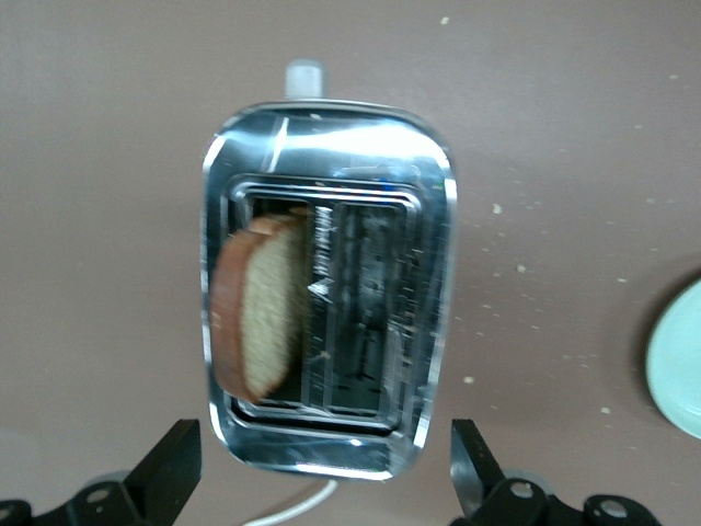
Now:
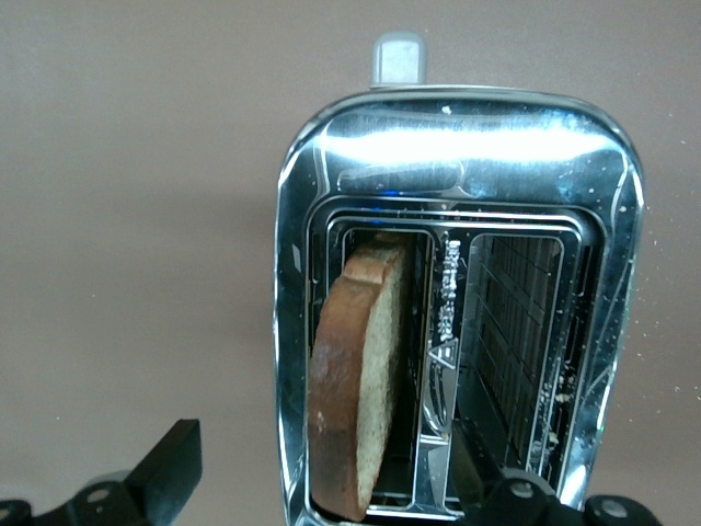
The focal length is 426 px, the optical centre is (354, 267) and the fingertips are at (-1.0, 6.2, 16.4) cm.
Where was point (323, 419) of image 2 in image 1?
[217, 317]
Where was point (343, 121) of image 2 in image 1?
[246, 121]
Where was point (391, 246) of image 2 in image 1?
[287, 213]
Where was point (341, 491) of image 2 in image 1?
[228, 369]
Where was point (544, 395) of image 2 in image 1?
[393, 323]
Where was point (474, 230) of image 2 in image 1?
[339, 201]
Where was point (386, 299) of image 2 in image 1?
[277, 248]
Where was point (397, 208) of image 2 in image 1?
[285, 184]
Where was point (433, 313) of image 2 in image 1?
[311, 260]
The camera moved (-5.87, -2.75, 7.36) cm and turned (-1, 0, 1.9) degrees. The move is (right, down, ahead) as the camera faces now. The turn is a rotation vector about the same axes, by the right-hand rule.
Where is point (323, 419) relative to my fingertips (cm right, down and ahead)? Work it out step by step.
Same point in image 1: (217, 317)
Lens distortion: small
With the camera's turn undone = (217, 317) rotated by (1, 0, -1.9) degrees = (219, 314)
Shift in y = 314 - 419 = -105 px
Pixels from centre = 314 - 267 = 47 px
Depth = (focal length * move down - pixels from centre * move ahead) / shift = (426 * (-2.75) - 47 * 7.36) / (-105) = (-1171.5 - 345.92) / (-105) = -1517.42 / (-105) = 14.5 cm
Right of the camera = (x - centre x) * depth / focal length = (323 - 354) * 14.5 / 426 = -1.1 cm
Down from the camera = (y - centre y) * depth / focal length = (419 - 267) * 14.5 / 426 = 5.2 cm
From the fingertips = (right, down, depth) - fingertips = (-1.1, 5.2, 14.5) - (-1.0, 6.2, 16.4) = (-0.1, -1.0, -1.9) cm
Between the fingers? maybe
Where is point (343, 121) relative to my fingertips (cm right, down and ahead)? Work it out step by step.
Same point in image 1: (246, 121)
Lens distortion: small
With the camera's turn undone = (246, 121) rotated by (1, 0, -1.9) degrees = (240, 116)
Shift in x = 240 - 343 = -103 px
Pixels from centre = 240 - 354 = -114 px
Depth = (focal length * move right - pixels from centre * move ahead) / shift = (426 * (-5.87) - (-114) * 7.36) / (-103) = (-2500.62 - (-839.04)) / (-103) = -1661.58 / (-103) = 16.1 cm
Right of the camera = (x - centre x) * depth / focal length = (343 - 354) * 16.1 / 426 = -0.4 cm
Down from the camera = (y - centre y) * depth / focal length = (121 - 267) * 16.1 / 426 = -5.5 cm
From the fingertips = (right, down, depth) - fingertips = (-0.4, -5.5, 16.1) - (-1.0, 6.2, 16.4) = (0.6, -11.7, -0.3) cm
Between the fingers? no
